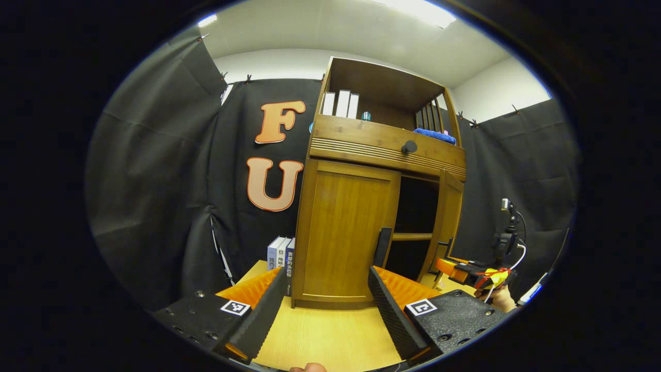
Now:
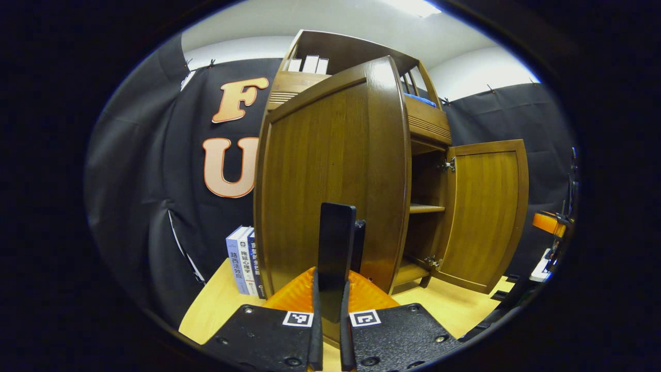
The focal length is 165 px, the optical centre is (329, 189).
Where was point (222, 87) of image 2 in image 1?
[262, 107]
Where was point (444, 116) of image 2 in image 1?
[462, 152]
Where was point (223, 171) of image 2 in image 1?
[265, 188]
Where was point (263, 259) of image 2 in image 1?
[295, 265]
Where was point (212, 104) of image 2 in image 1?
[254, 123]
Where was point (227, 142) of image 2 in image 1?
[269, 163]
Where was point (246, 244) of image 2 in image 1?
[283, 252]
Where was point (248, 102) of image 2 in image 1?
[287, 126]
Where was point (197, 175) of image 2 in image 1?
[240, 188]
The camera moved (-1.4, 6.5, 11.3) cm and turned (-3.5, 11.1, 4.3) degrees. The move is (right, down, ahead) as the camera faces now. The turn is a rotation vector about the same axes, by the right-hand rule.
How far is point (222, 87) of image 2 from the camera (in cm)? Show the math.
Match in image 1: (262, 107)
Lens distortion: too large to triangulate
Depth ≈ 59.1 cm
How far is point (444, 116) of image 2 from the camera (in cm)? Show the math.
Match in image 1: (462, 152)
Lens distortion: too large to triangulate
Depth ≈ 41.0 cm
